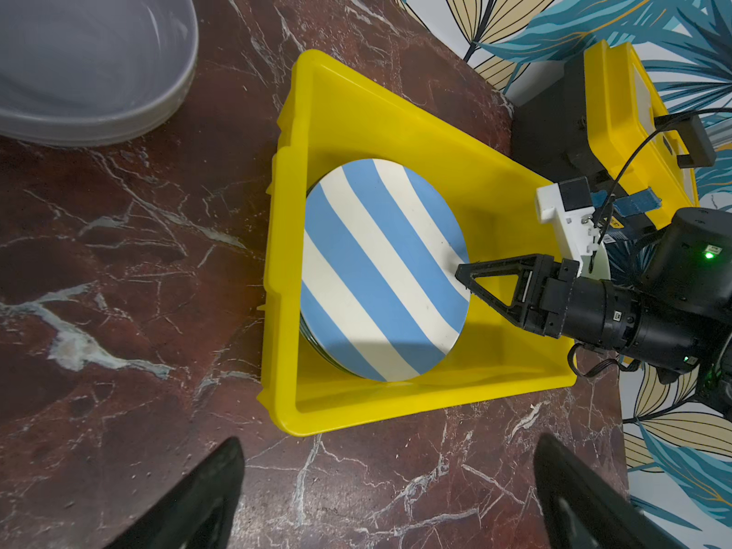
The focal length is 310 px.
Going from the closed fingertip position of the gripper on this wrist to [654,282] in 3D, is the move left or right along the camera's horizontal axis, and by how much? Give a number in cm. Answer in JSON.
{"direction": "right", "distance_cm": 22.5}

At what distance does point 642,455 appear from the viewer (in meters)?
0.625

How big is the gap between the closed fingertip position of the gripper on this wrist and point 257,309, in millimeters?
207

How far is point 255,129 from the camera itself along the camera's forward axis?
296 millimetres

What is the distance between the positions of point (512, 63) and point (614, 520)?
0.645 meters

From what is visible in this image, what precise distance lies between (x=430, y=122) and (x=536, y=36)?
1.213 ft

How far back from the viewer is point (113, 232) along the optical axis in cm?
23.3

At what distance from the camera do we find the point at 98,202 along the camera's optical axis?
231mm

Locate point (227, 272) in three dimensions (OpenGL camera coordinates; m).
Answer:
(-0.114, 0.001, -0.267)

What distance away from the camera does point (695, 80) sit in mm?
509

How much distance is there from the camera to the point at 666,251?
0.220m

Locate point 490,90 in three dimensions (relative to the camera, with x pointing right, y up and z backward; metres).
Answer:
(0.220, 0.303, -0.524)

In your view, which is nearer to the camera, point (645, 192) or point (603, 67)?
point (603, 67)

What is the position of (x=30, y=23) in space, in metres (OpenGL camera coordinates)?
(-0.225, 0.158, -0.226)

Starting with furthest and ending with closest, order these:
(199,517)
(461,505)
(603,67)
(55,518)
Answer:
1. (603,67)
2. (461,505)
3. (55,518)
4. (199,517)

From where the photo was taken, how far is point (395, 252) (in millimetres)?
313

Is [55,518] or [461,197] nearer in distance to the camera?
[55,518]

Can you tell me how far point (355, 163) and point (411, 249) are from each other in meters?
0.099

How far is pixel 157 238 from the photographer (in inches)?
9.66

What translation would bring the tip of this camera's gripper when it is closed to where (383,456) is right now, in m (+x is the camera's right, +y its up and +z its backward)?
(0.013, -0.125, -0.223)

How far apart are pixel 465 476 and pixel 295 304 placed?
0.325m

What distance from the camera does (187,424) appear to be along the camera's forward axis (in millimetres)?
238

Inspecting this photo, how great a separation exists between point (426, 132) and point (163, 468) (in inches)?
12.86

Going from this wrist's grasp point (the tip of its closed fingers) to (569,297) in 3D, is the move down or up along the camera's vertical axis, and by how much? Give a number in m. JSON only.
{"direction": "up", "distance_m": 0.033}

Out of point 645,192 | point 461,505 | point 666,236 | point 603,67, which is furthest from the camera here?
point 645,192

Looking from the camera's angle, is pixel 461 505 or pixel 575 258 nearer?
pixel 575 258

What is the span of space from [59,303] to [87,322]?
1.8cm
